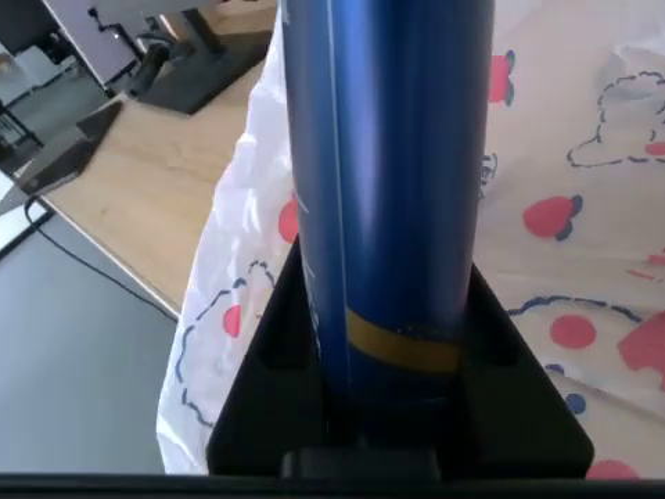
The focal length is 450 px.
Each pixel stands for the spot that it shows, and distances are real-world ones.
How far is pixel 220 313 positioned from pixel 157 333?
1.806 meters

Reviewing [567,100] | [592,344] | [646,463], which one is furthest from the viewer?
[567,100]

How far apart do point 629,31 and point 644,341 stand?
177 millimetres

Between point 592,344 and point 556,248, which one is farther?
point 556,248

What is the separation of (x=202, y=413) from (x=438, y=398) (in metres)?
0.109

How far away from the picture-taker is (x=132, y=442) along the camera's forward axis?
1.495m

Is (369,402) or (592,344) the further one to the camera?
(592,344)

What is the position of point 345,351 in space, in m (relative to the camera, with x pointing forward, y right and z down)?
(0.073, 0.002, 0.016)

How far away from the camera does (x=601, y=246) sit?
203 millimetres

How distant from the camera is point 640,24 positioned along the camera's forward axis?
0.237 meters

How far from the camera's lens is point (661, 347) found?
0.532 ft

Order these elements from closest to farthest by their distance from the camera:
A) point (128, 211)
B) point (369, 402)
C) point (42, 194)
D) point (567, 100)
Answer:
point (369, 402), point (567, 100), point (128, 211), point (42, 194)

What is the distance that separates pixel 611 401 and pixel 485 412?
4.67 inches

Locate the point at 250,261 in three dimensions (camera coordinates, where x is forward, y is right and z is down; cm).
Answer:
(18.6, -3.3, 0.5)

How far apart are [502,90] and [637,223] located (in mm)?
108

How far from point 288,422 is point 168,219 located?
1.240 ft

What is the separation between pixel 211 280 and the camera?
17.1 cm

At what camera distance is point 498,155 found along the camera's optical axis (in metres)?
0.259

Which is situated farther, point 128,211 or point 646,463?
point 128,211

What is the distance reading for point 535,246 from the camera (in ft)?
0.719

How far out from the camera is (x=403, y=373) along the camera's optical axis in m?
0.073

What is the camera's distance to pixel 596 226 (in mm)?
212

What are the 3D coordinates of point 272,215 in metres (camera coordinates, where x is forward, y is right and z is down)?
(0.195, -0.026, -0.015)
